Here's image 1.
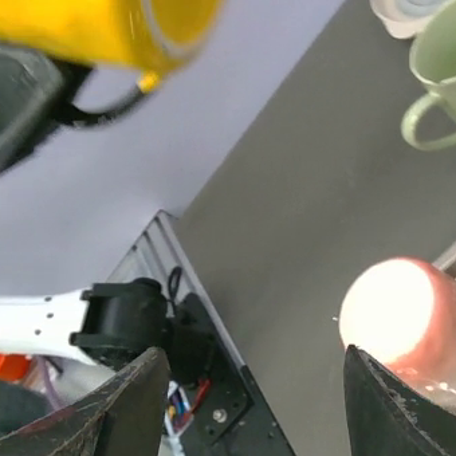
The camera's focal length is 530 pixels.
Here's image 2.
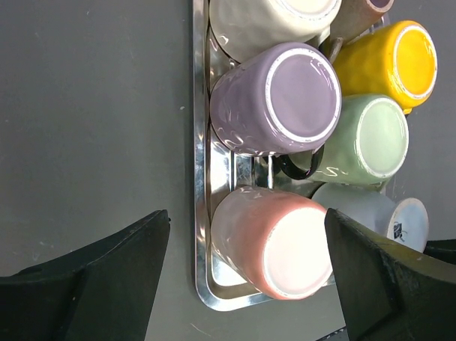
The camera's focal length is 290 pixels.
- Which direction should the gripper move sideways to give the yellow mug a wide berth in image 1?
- Right.
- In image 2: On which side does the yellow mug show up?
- Right.
